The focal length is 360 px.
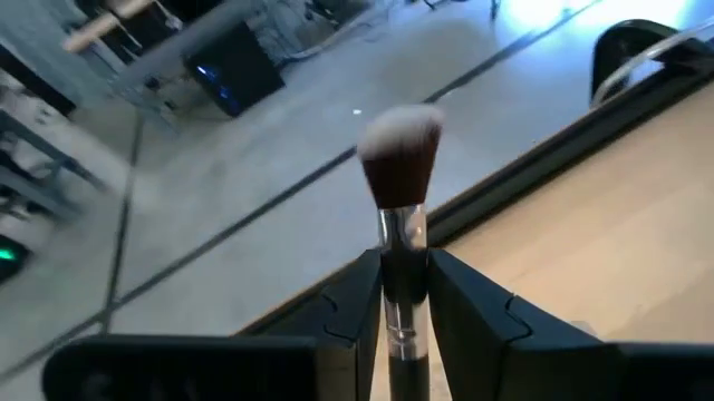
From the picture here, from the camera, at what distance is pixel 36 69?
146.21 inches

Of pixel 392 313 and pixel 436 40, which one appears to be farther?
pixel 436 40

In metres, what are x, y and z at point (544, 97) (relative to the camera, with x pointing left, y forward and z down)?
(-0.752, 1.465, -0.435)

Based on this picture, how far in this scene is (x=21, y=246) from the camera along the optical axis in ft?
7.94

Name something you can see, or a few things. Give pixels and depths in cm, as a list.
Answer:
- makeup brush (403, 177): 9.1 cm

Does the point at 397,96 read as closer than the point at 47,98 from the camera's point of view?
Yes

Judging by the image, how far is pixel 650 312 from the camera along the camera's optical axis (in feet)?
0.60

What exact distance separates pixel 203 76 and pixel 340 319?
267.9 cm

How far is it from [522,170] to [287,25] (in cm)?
296.6

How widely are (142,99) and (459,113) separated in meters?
2.31

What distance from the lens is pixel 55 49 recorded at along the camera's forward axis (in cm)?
367.4

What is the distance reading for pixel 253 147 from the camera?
2182mm

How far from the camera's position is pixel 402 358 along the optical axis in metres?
0.10

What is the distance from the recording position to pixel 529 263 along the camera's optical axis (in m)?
0.22

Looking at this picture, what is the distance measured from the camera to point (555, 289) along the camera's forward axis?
208 mm

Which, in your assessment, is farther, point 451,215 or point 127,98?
point 127,98

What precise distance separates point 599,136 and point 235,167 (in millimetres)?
2086

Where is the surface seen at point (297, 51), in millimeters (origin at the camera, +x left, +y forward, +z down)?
(483, 2751, -1163)
